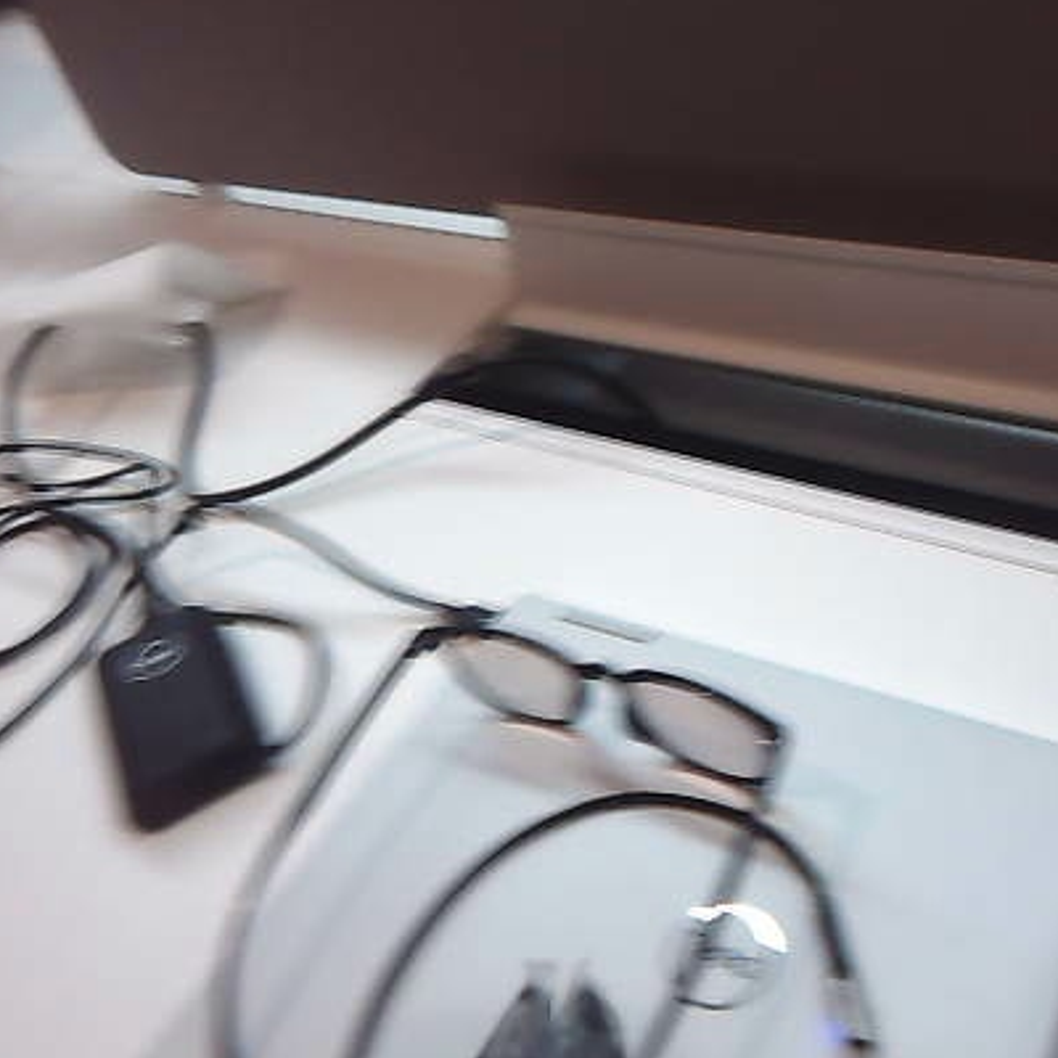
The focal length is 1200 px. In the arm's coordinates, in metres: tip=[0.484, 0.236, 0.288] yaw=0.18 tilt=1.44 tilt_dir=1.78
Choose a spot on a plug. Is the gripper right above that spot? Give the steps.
Plug: pixel (853, 1024)
Where the gripper would land: below the image
Error right in the image: about -0.002 m
Error up in the image: about 0.120 m
Image right, in the arm's axes = (cos(yaw), sin(yaw)) = (cos(0.18), sin(0.18)) = (0.984, 0.179)
Image up, in the arm's axes = (-sin(yaw), cos(yaw)) = (-0.179, 0.984)
Move = error right * image right + error up * image up = -0.002 * (0.984, 0.179) + 0.120 * (-0.179, 0.984) = (-0.023, 0.118) m
Target = tip + move = (0.484, 0.236) + (-0.023, 0.118) = (0.461, 0.354) m
Distance to move = sqrt((-0.023)^2 + 0.118^2) = 0.120 m
Lined up (within 0.02 m)? 0.120 >= 0.02, so no
